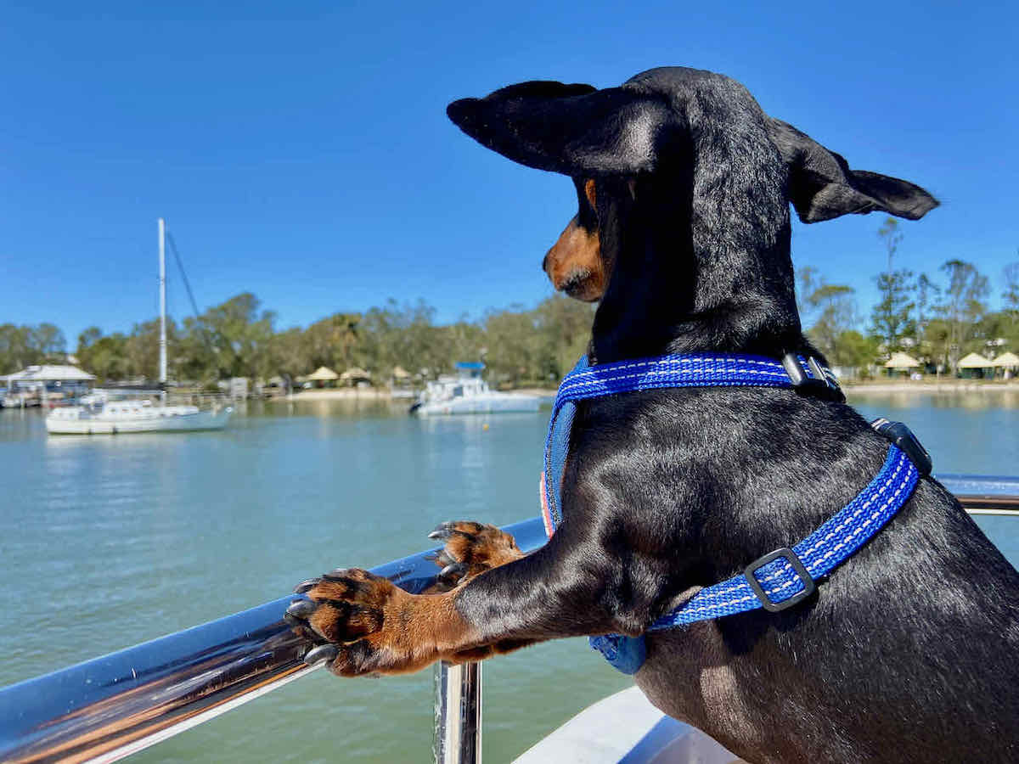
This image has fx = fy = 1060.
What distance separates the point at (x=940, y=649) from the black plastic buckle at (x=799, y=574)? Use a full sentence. The 3D distance between the point at (x=940, y=649) and the black plastic buckle at (x=799, y=574) comes to 6.6 cm.
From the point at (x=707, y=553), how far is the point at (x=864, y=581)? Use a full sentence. The Euclidean distance from the point at (x=707, y=553) to the point at (x=864, y=581) measures 6.9 cm.
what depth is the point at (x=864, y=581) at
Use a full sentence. From the lens, the point at (x=864, y=581) is about 46.5 cm away.
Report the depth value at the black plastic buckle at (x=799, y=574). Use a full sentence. Along the camera's viewing axis, the black plastic buckle at (x=799, y=574) is 45.9 cm out.
